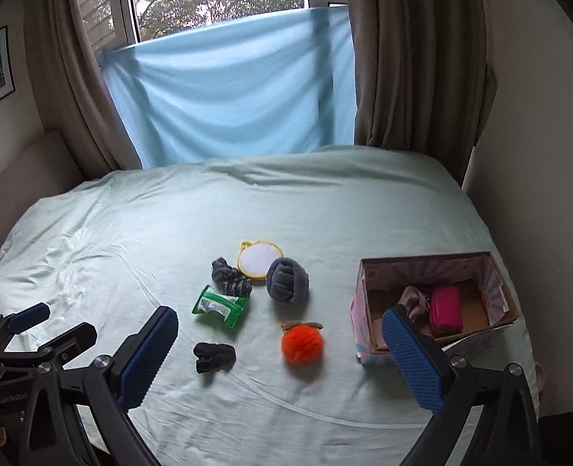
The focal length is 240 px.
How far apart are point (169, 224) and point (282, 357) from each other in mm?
524

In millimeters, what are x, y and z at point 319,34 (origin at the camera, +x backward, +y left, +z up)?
(-735, -141, 809)

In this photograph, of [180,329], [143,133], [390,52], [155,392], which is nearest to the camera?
[155,392]

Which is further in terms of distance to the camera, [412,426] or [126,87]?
[126,87]

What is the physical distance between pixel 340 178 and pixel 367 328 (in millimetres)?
538

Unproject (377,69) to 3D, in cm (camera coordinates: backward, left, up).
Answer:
(-65.1, -31.4, 55.8)

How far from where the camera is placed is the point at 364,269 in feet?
1.320

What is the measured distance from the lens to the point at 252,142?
110.9cm

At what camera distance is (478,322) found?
364 mm

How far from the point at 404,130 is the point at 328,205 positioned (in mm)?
494

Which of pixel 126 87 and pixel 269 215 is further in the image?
pixel 126 87

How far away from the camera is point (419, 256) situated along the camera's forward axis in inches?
16.13

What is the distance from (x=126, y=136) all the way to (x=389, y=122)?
125.5 cm

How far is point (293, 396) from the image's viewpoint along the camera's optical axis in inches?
13.51

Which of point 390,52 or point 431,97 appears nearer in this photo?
point 390,52

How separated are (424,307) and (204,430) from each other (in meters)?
0.462

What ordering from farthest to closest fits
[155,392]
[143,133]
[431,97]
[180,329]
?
[143,133] > [431,97] > [180,329] > [155,392]

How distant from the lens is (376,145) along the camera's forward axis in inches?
33.93

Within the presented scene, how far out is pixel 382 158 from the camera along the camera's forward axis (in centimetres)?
78.2

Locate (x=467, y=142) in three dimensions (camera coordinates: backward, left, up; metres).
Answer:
(-0.735, -0.738, 0.374)

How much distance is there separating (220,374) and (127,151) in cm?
120.0

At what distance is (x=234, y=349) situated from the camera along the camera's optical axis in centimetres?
41.0

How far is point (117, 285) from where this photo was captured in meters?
0.534
